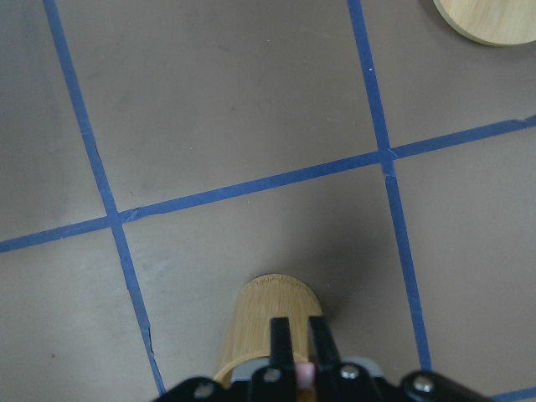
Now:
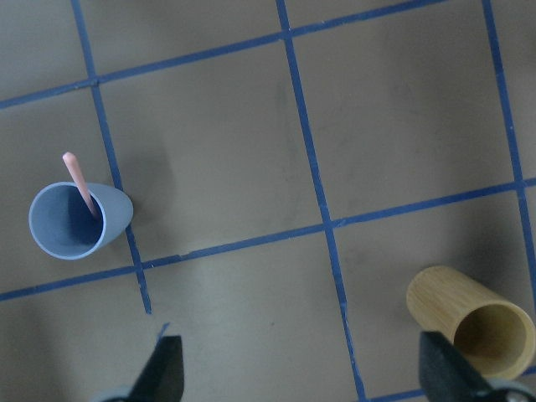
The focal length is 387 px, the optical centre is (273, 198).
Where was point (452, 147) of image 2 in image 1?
[285, 101]
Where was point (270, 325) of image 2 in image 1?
[49, 357]
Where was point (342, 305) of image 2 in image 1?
[144, 330]
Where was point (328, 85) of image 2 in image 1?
[97, 12]
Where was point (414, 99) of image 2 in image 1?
[225, 29]
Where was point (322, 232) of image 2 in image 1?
[108, 228]
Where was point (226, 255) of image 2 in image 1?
out of view
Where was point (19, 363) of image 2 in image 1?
out of view
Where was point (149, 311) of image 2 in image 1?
out of view
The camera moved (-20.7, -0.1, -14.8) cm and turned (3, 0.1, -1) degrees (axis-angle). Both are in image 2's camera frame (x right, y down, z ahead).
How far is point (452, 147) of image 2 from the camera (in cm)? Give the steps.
In image 1: (285, 101)
Lens distortion: small
Corrected for the turn = (285, 101) rotated by (-3, -0.1, 1) degrees = (286, 122)
Disparity in x = 286 − 452 = -166 px
Pixels from centre = 286 − 273 = 13 px
Depth = (focal length × move right − pixels from centre × move ahead) ÷ disparity = (387 × (-20.7) − 13 × (-14.8)) ÷ (-166) = (-8010.9 − (-192.4)) ÷ (-166) = -7818.5 ÷ (-166) = 47.1 cm
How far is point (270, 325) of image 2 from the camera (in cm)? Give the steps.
In image 1: (49, 357)
Lens distortion: small
Corrected for the turn = (49, 357) rotated by (-3, -0.1, 1) degrees = (40, 377)
Disparity in x = 40 − 270 = -230 px
Pixels from centre = 40 − 273 = -233 px
Depth = (focal length × move right − pixels from centre × move ahead) ÷ disparity = (387 × (-20.7) − (-233) × (-14.8)) ÷ (-230) = (-8010.9 − 3448.4) ÷ (-230) = -11459.3 ÷ (-230) = 49.8 cm
